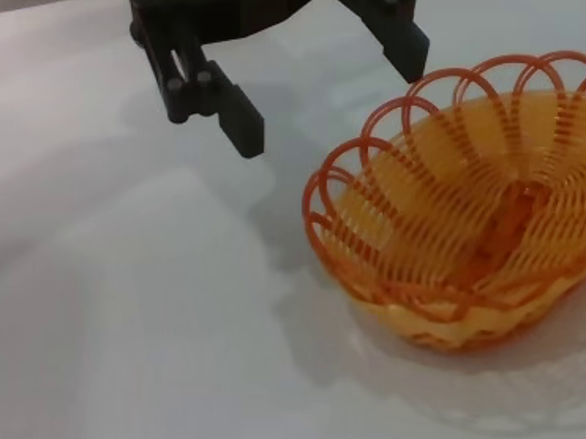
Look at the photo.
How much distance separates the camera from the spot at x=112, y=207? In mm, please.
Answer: 475 mm from the camera.
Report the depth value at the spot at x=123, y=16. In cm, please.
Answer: I'd estimate 68.9 cm.
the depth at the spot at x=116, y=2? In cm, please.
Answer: The depth is 71.5 cm.
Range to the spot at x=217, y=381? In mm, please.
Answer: I'd say 357 mm.
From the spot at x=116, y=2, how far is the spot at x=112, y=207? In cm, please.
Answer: They're about 28.7 cm apart.
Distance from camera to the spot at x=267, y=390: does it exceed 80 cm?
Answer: No.
